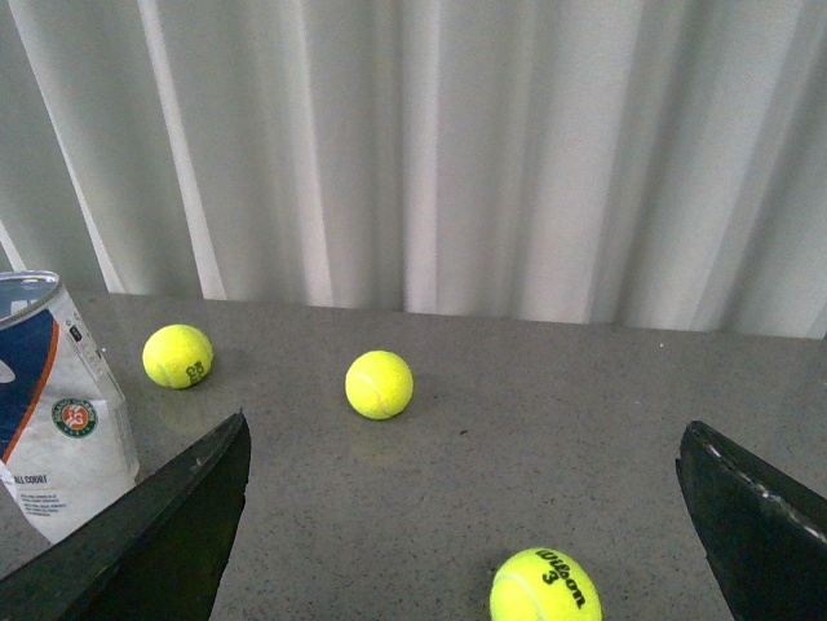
**Question:** fingertips—the can near (x=58, y=403) distance?
a. 66.6 cm b. 30.4 cm
**Answer:** b. 30.4 cm

